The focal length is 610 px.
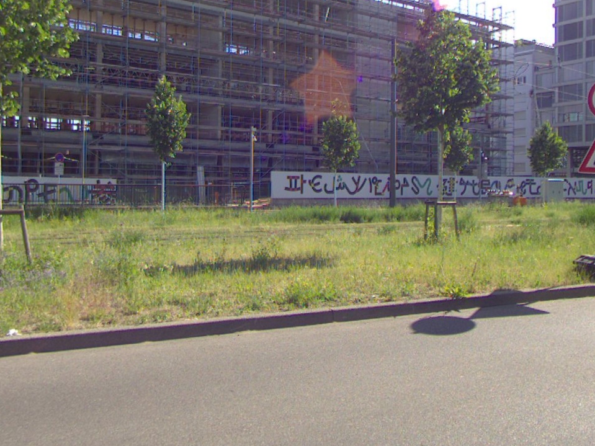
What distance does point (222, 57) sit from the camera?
52.1 m

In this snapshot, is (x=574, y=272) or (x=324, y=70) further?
(x=324, y=70)

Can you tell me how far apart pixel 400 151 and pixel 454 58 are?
5193 cm

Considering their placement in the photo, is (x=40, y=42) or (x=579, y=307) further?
(x=40, y=42)

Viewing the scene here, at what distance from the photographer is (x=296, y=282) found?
7.06m

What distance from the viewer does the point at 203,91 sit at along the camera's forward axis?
50575 millimetres

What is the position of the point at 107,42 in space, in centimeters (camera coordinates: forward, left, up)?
(4573, 1486, 1354)

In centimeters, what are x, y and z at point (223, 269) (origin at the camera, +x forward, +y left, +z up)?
(924, 114, -67)

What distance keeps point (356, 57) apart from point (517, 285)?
5613cm

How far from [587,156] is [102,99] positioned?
152 feet

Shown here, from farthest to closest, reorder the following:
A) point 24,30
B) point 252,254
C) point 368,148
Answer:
point 368,148, point 252,254, point 24,30

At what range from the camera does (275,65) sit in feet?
184

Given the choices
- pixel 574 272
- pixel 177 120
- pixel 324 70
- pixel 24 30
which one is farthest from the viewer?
pixel 324 70

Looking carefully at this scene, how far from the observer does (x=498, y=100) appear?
250ft

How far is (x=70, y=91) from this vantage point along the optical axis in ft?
153

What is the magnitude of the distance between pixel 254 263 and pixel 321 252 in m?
1.75

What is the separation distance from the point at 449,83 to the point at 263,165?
38909 mm

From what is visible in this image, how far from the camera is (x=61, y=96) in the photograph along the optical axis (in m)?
41.3

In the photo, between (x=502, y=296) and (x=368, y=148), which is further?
(x=368, y=148)

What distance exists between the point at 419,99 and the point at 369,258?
469cm

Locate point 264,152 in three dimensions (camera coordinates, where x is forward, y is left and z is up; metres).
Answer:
(54.79, 3.01, 6.13)

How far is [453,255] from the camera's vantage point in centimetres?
1119

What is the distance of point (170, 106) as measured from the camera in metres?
26.1
